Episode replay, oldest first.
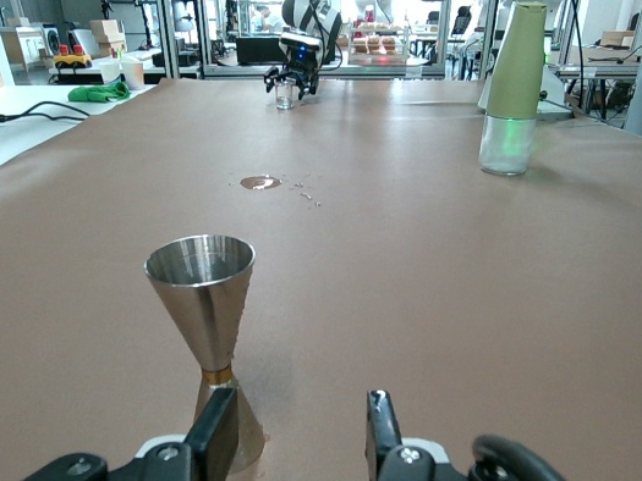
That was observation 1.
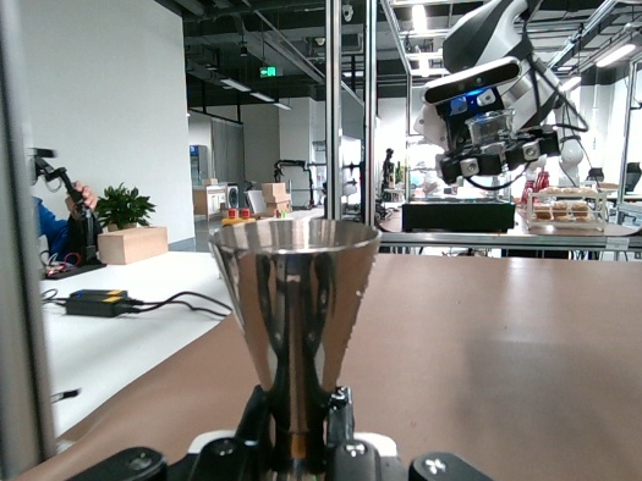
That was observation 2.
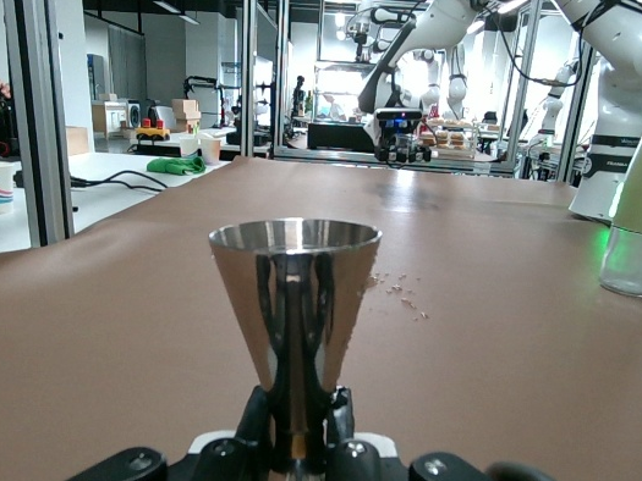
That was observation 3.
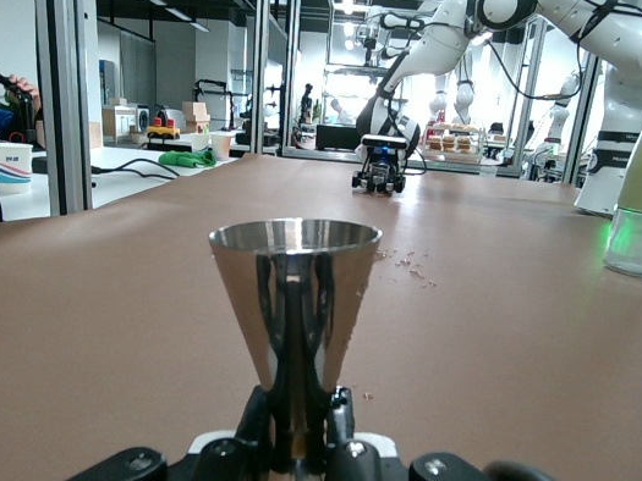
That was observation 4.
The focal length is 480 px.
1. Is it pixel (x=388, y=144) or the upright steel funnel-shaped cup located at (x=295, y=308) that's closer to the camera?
the upright steel funnel-shaped cup located at (x=295, y=308)
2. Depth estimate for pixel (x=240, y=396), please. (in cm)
28.8 centimeters
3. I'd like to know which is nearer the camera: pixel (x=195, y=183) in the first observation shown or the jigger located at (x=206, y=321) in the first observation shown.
the jigger located at (x=206, y=321) in the first observation shown
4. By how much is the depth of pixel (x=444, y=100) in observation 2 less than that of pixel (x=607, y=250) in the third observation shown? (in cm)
8.7 centimeters
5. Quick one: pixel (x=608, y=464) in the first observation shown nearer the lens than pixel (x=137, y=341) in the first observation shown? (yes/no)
yes
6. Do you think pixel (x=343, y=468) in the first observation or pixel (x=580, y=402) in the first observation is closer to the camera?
pixel (x=343, y=468) in the first observation
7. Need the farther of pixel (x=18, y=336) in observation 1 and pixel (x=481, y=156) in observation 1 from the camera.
pixel (x=481, y=156) in observation 1
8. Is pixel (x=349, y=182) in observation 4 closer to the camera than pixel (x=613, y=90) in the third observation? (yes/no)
no
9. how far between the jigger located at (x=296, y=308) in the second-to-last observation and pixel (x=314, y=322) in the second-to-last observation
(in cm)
0.7 centimeters
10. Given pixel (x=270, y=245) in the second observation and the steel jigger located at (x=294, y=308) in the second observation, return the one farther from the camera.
pixel (x=270, y=245) in the second observation
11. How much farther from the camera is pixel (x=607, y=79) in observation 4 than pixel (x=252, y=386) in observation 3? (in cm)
68.5 centimeters
